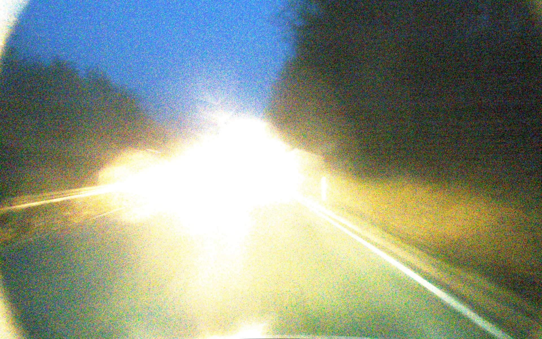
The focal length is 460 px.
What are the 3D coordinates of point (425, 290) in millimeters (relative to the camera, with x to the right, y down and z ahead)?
(1940, 1518, 5877)

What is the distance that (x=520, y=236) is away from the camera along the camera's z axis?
26.2 ft

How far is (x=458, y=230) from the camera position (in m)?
9.71

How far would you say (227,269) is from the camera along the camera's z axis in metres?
6.85

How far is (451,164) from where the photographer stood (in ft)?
49.3

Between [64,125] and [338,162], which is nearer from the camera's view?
[338,162]

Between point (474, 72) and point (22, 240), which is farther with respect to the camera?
point (474, 72)

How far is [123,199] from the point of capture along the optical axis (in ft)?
64.2

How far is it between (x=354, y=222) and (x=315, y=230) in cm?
158

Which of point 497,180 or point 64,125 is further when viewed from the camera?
point 64,125

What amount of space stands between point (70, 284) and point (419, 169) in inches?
553

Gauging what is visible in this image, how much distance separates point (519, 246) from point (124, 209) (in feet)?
41.5

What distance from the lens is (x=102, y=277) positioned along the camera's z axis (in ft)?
20.9

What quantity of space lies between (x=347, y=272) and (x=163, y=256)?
319 centimetres

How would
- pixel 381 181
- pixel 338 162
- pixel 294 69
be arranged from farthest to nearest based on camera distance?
pixel 294 69, pixel 338 162, pixel 381 181

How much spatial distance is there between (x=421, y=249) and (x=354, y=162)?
63.5ft

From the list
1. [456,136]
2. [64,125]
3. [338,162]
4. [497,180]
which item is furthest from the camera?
[64,125]

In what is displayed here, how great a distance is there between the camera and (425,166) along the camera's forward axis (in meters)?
17.1

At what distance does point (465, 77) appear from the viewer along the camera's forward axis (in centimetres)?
1374

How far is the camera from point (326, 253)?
822cm

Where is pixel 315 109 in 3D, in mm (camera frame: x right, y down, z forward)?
(3352, -4611, 38355)

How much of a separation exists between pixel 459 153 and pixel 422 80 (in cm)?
401

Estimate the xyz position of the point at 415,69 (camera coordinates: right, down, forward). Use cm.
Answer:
(545, -360, 1767)
